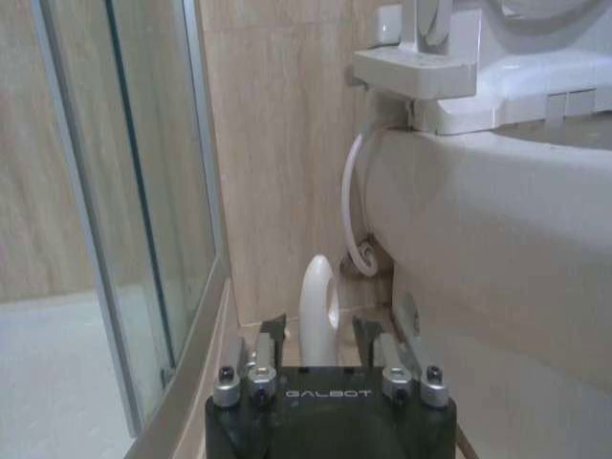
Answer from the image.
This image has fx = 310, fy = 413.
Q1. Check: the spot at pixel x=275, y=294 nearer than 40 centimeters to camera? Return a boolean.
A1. false

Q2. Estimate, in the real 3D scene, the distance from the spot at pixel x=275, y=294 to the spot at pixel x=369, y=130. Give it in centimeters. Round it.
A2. 40 centimeters

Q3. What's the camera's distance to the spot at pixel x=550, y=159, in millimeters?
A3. 295 millimeters

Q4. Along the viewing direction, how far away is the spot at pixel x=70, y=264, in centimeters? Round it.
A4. 78 centimeters

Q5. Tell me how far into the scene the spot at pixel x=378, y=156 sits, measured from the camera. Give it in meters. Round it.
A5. 0.59 meters

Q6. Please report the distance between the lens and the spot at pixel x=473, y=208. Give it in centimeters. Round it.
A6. 37 centimeters

